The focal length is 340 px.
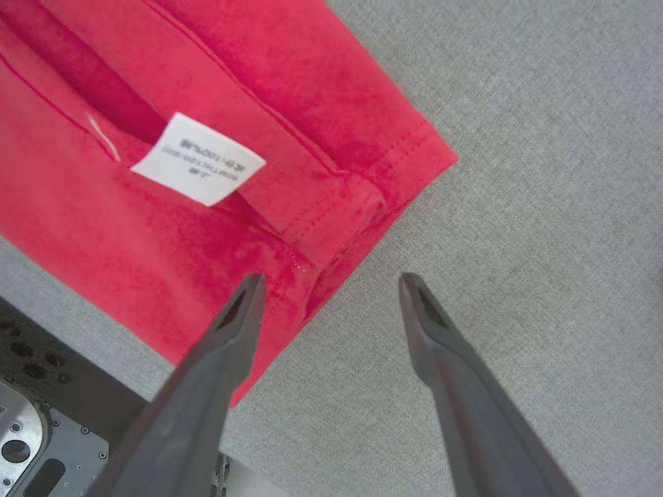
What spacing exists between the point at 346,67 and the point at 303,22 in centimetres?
2.0

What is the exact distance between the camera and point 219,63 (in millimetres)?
106

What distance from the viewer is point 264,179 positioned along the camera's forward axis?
0.109 metres

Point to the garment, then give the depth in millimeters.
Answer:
[179,103], 107 millimeters

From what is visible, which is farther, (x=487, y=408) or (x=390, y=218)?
(x=390, y=218)

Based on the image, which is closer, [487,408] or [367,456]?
[487,408]

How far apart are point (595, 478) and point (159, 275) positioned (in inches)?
9.15

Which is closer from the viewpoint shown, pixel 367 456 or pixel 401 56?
pixel 401 56

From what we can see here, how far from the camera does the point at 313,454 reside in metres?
0.151

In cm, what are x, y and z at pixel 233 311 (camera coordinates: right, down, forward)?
(-2.6, 1.7, 9.1)

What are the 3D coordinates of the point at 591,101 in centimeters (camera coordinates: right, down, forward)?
(10.8, -6.1, 13.4)

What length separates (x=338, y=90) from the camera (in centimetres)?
11.3

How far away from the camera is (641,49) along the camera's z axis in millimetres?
136

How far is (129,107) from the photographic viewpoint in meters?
0.114

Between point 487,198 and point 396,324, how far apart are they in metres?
0.063

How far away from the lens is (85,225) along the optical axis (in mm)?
118

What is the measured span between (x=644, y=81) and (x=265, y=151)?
165 millimetres

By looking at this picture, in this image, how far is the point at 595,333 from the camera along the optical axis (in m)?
0.151
